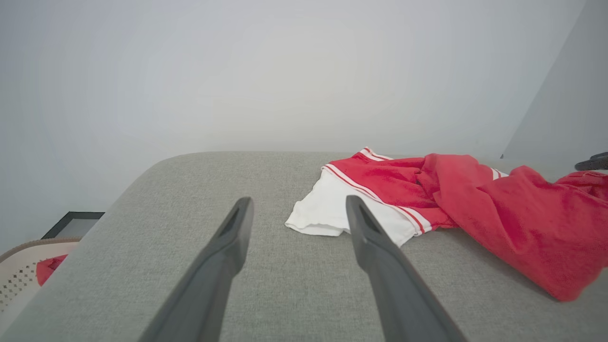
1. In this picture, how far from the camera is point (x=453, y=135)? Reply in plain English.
The camera depth at point (x=453, y=135) is 61.2 cm.
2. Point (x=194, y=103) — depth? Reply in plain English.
Measured from the camera, point (x=194, y=103) is 53.0 cm away.
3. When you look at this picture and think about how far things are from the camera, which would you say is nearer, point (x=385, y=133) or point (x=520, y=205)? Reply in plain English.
Looking at point (x=385, y=133) and point (x=520, y=205), the camera sits closer to point (x=520, y=205).
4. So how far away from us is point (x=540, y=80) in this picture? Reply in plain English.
Point (x=540, y=80) sits 55.1 cm from the camera.
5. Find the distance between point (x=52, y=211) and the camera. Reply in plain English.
In this image, the depth of point (x=52, y=211) is roughly 66.4 cm.
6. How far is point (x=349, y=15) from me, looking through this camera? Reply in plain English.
Along the camera's viewing axis, point (x=349, y=15) is 45.7 cm out.
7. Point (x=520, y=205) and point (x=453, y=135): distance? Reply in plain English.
Taking depth into account, point (x=520, y=205) and point (x=453, y=135) are 43.9 cm apart.
